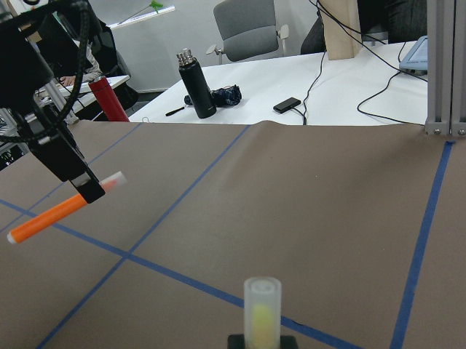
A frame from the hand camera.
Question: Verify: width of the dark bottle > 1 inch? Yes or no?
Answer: Yes.

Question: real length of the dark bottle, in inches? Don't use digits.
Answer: Nine inches.

